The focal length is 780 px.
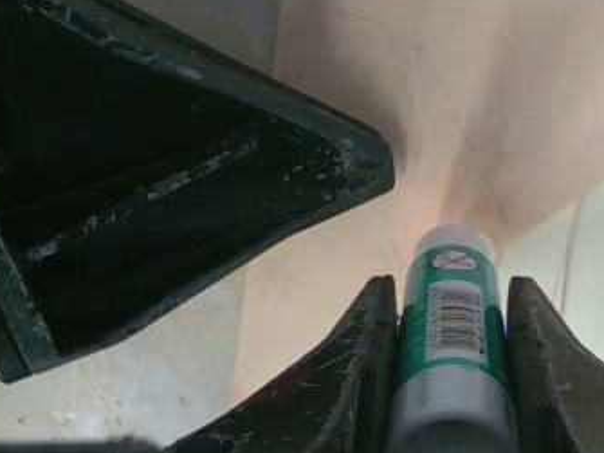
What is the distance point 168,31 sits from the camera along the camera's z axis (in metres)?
0.155

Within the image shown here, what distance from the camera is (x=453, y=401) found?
10.5 centimetres

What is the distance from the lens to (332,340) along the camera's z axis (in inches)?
4.41

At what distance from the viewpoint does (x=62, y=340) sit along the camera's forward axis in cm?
15.4

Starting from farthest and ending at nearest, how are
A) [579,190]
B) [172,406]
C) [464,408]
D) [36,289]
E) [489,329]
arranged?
[172,406] → [579,190] → [36,289] → [489,329] → [464,408]

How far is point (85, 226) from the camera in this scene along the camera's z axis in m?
0.149

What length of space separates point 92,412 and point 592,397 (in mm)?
186

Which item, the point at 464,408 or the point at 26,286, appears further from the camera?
the point at 26,286

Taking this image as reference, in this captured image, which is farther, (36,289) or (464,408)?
(36,289)

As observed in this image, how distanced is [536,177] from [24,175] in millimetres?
106

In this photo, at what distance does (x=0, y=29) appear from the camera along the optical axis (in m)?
0.132

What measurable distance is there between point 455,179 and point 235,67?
0.195 feet

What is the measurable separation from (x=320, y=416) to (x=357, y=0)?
4.61 inches

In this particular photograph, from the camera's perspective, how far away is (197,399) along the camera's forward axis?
0.232 m

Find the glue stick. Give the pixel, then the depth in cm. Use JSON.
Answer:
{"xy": [451, 352], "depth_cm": 11.6}

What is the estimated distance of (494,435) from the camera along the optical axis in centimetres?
10.3

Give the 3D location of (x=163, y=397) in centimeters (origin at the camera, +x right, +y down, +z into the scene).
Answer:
(-3.7, 4.8, 23.5)

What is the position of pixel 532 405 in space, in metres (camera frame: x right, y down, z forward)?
(0.029, 0.023, 0.097)
